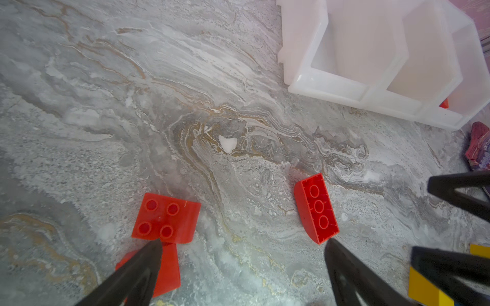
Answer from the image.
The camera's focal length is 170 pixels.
In the camera's image, would moving the yellow lego near 424,292 straight to the right head it toward the small red square plastic brick near 314,204?
A: no B: yes
=> A
From the viewpoint of someone looking back toward the camera, is the yellow lego near 424,292 right of the red lego near 169,273?
A: yes B: no
=> B
If you packed items into a bag while scanning the picture left to right, would the red lego near 169,273 go in after the small red square plastic brick near 314,204?
A: yes B: no
=> B
